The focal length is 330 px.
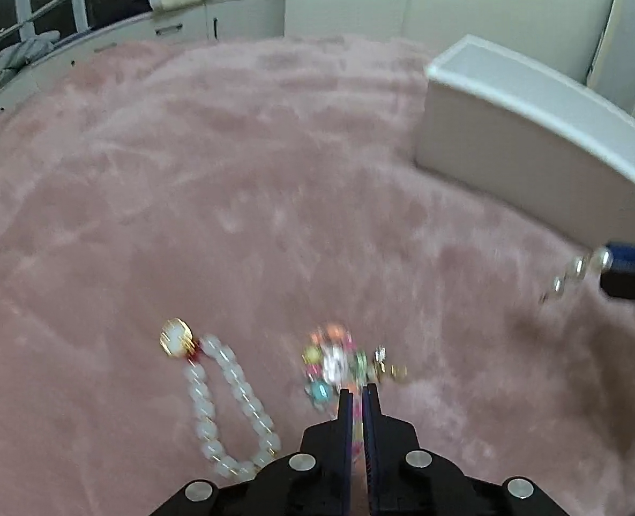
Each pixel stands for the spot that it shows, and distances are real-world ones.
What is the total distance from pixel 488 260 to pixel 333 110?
216mm

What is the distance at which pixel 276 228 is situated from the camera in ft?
0.696

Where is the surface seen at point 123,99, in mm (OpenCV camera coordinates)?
(-252, -215, 338)

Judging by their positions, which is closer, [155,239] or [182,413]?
[182,413]

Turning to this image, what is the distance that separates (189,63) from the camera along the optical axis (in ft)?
1.368

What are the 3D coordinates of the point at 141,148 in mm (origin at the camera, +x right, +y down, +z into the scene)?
(-164, -108, 265)

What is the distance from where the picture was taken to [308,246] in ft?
0.670

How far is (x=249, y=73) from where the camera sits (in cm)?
38.3

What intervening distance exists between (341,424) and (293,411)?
64 millimetres

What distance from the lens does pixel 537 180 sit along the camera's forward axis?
213 millimetres

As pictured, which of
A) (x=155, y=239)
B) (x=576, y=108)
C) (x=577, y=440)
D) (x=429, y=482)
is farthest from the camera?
(x=576, y=108)

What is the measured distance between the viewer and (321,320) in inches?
6.92

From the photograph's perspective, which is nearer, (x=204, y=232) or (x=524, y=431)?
(x=524, y=431)

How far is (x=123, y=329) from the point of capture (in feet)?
0.539

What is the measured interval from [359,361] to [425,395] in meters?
0.040

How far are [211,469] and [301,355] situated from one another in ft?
0.243

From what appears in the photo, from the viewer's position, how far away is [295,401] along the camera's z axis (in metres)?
0.149
